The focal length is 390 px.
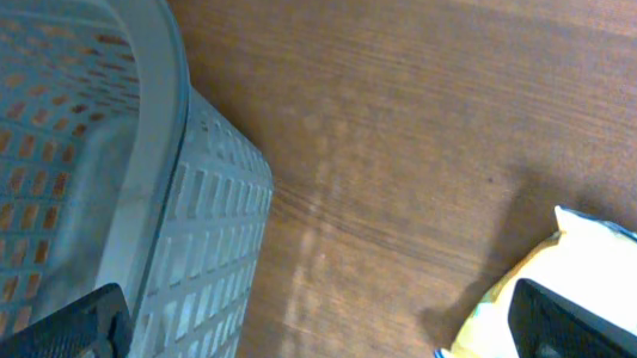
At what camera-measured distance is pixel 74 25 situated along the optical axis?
0.220 meters

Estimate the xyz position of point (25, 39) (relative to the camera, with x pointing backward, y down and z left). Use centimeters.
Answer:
(-26.0, -9.5, 19.9)

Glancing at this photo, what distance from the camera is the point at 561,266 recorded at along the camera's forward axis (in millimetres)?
334

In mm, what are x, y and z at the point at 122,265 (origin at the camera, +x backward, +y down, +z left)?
(-151, 33, 76)

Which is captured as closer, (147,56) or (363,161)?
(147,56)

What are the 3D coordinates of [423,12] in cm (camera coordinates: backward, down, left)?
(-40.8, -17.9, -11.3)

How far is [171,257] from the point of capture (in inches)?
7.81

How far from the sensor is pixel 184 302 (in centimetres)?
23.3

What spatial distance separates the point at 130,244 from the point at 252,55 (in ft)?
1.105

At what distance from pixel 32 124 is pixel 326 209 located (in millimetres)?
300

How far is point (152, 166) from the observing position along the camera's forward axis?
0.153 m

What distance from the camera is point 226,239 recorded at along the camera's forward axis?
0.286 m

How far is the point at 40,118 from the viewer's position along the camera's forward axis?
0.377 meters

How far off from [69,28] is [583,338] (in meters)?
0.278

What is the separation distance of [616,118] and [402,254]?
9.50 inches

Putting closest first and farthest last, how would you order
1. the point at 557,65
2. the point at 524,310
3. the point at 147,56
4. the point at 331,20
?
the point at 524,310 < the point at 147,56 < the point at 557,65 < the point at 331,20

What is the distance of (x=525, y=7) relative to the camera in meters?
0.388

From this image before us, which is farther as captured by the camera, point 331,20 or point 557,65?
point 331,20

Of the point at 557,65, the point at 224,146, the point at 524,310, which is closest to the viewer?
the point at 524,310

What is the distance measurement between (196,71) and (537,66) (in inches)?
14.62

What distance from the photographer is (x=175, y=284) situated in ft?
0.699

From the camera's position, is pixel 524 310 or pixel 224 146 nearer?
pixel 524 310

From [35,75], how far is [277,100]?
0.221m
